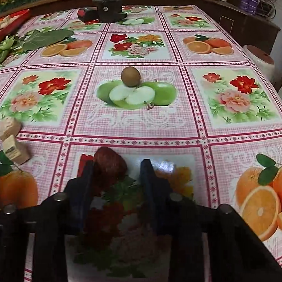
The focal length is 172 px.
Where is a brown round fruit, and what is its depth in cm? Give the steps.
Position in the image: (130, 76)
Edges: (120, 76), (141, 76)
Span in pixels = 141 - 120 = 21 px
Actual span ~ 2.0 cm
Depth = focal length * actual span / span in pixels = 172 * 2.0 / 21 = 16.4 cm
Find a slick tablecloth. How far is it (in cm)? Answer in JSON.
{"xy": [174, 117], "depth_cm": 14.6}
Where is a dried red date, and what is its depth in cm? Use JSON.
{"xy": [110, 163], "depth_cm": 11.6}
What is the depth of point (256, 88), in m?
0.149
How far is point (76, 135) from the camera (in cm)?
14.2
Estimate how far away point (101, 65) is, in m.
0.207
